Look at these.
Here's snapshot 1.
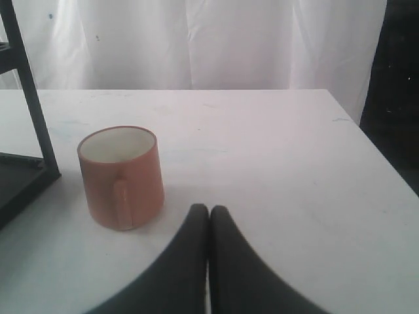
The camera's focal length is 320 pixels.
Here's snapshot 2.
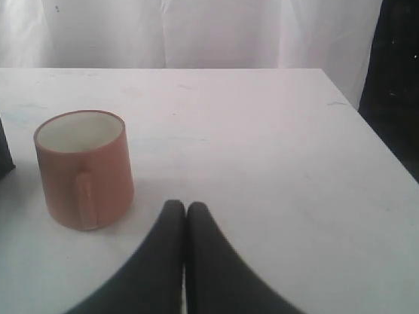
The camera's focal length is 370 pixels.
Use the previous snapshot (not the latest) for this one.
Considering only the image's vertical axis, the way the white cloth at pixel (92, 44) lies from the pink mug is up.
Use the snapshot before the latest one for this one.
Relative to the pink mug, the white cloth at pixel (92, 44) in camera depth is farther.
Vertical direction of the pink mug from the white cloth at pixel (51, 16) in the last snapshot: down
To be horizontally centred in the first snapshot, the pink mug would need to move right.
